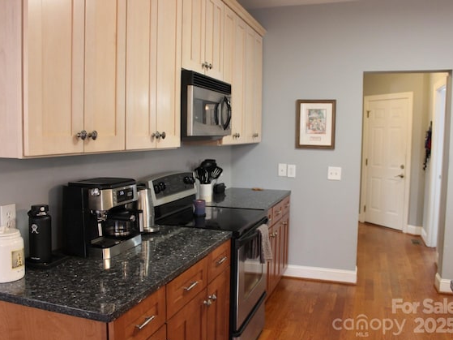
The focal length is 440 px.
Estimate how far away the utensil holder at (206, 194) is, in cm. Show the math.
Edge pixels: (207, 183), (207, 203)
True size ~ 15.7 cm
Apparent size = 203 - 183 = 20 px
Depth = focal length * true size / apparent size = 440 * 15.7 / 20 = 345.4 cm
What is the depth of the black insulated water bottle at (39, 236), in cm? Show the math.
Edge pixels: (39, 204), (40, 262)
True size ~ 23.4 cm
Apparent size = sqrt((40 - 39)**2 + (262 - 204)**2) = 58 px
Depth = focal length * true size / apparent size = 440 * 23.4 / 58 = 177.5 cm
